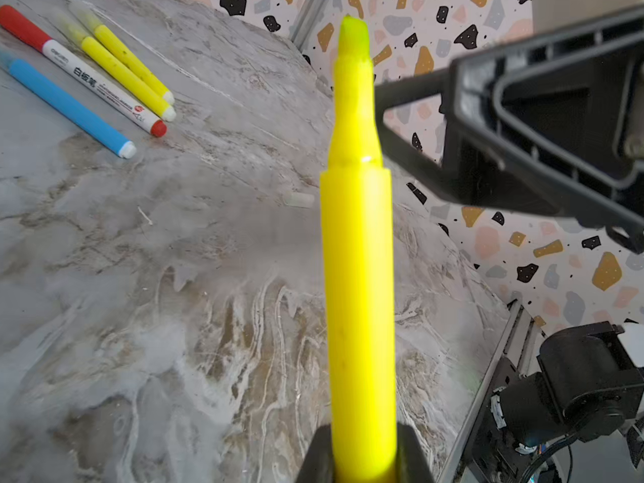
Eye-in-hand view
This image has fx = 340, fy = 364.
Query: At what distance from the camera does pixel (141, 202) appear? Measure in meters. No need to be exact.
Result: approx. 0.30 meters
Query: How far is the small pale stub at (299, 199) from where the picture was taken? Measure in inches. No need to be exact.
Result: approx. 17 inches
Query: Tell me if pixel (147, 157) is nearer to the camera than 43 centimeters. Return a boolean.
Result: true
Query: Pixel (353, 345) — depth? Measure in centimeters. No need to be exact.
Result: approx. 6 centimeters
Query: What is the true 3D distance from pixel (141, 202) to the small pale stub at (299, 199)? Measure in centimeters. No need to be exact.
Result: approx. 17 centimeters
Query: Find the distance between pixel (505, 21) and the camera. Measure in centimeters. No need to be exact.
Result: approx. 57 centimeters
